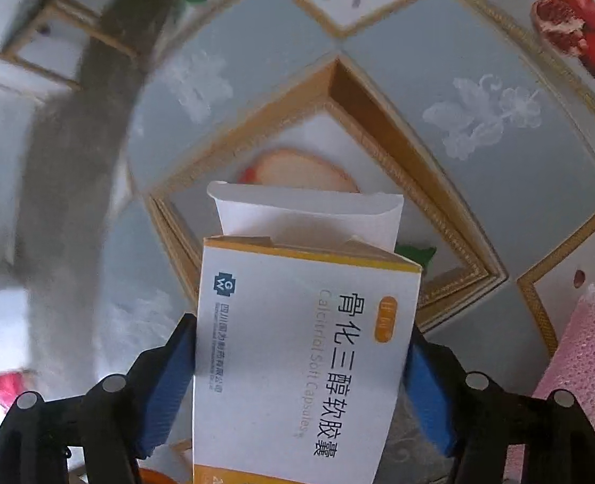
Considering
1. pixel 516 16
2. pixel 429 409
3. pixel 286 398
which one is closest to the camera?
pixel 429 409

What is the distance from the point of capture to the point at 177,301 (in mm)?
171

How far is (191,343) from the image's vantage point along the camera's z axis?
104 mm

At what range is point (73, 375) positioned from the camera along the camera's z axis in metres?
0.953

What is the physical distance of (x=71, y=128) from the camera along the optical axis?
0.999 m

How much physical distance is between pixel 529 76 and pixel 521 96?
0.049ft

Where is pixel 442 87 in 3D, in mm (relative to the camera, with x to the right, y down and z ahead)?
(70, -74, 135)

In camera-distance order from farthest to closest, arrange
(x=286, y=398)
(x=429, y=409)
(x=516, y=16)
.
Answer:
(x=516, y=16) → (x=286, y=398) → (x=429, y=409)

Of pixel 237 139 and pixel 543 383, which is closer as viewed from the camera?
pixel 543 383

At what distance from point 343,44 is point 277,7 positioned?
2.17 inches

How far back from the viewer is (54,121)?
1058 millimetres

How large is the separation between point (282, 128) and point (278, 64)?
4.1 centimetres

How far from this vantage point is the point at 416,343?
0.315 ft

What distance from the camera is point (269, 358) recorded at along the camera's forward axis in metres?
0.101

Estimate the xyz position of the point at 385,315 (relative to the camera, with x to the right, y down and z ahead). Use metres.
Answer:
(0.027, 0.023, 0.098)

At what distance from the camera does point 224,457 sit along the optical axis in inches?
4.04

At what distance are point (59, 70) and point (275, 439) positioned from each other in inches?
56.07

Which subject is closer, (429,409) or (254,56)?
(429,409)

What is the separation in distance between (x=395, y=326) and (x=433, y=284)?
0.148 feet

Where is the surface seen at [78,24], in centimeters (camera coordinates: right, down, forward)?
(-63.6, -62.9, 63.7)

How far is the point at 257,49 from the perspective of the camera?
0.167m

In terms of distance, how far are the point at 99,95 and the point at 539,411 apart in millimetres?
1307

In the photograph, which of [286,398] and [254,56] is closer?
[286,398]
